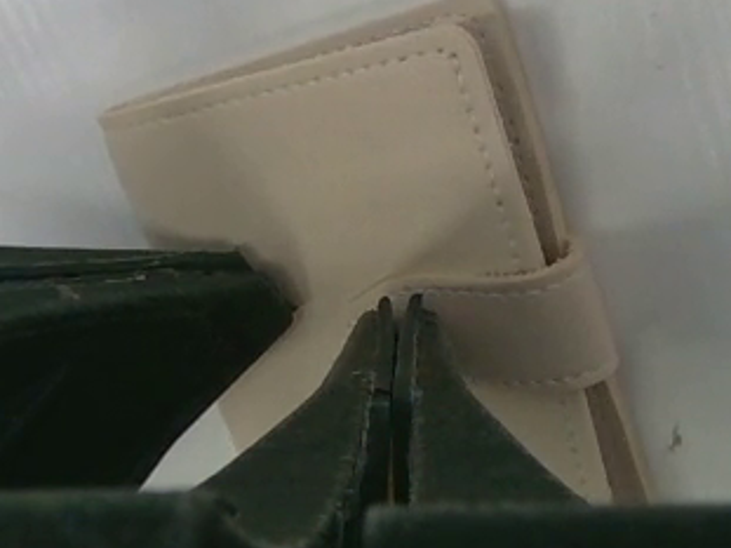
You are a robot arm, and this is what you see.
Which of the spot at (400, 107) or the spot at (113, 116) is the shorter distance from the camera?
The spot at (400, 107).
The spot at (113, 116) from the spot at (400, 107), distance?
5.7 cm.
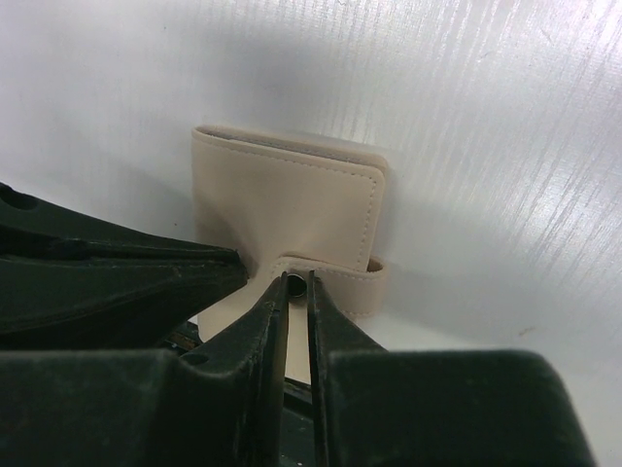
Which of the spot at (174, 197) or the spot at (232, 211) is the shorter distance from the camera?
The spot at (232, 211).
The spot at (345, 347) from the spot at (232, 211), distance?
8.8 cm.
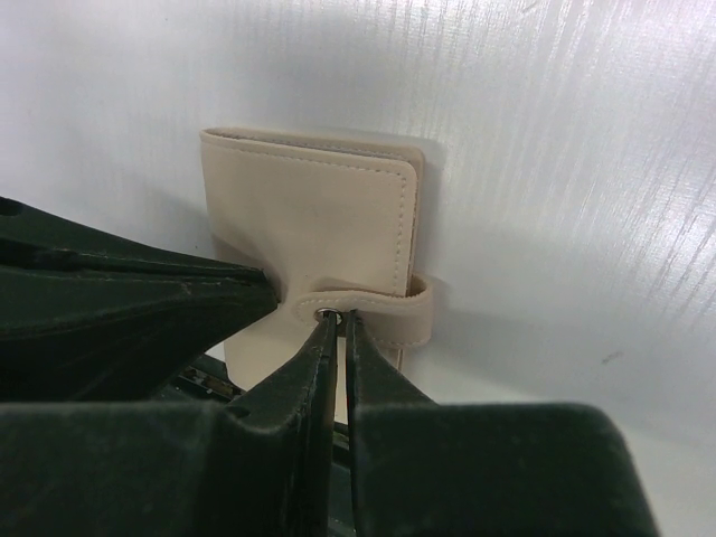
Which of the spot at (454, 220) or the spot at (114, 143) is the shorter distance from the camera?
The spot at (454, 220).
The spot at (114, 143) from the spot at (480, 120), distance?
14.5 cm.
